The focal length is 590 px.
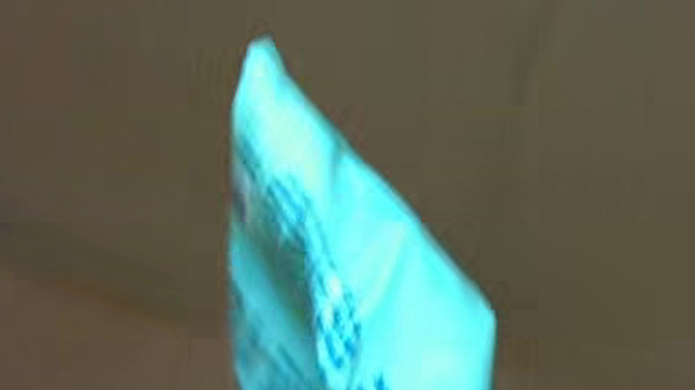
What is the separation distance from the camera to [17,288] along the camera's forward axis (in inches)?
20.82

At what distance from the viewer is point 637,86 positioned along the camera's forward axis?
0.330 meters

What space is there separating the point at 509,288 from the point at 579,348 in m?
0.073

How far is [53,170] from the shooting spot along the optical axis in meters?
0.558

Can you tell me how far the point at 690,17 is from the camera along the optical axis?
29.6cm

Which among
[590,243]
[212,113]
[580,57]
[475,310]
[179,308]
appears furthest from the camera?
[179,308]

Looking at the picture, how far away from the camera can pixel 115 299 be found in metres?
0.518

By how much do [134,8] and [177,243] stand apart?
20.8 centimetres

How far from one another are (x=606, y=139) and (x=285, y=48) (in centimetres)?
21.8

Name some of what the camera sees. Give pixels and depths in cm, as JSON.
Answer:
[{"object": "teal packet", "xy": [358, 336], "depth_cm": 7.9}]

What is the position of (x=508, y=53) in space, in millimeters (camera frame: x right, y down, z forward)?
(97, -85, 347)

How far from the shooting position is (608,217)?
15.49 inches

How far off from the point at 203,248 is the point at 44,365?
147mm

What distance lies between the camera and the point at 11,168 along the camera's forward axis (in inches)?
22.56

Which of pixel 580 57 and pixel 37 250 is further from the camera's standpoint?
pixel 37 250

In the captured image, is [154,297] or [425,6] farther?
[154,297]

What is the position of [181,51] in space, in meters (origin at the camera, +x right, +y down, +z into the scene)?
(-0.116, -0.102, 0.438)

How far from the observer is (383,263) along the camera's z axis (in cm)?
8.4
